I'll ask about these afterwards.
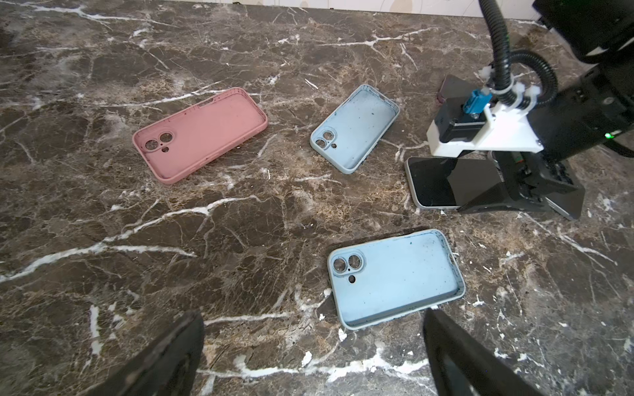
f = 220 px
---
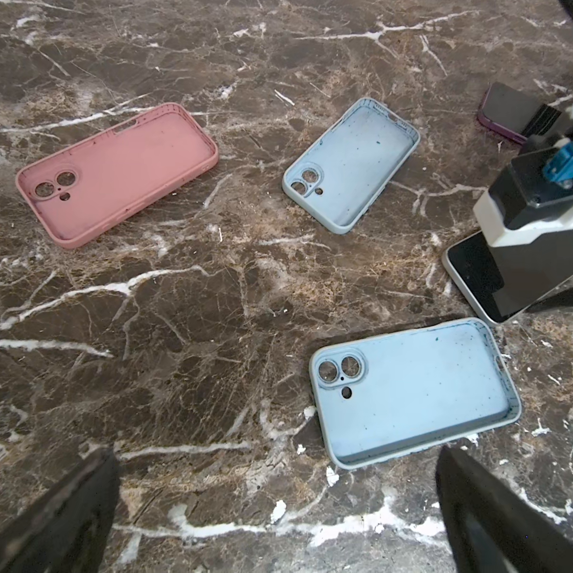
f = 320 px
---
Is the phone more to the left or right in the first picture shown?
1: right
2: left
1
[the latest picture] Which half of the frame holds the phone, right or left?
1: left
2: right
2
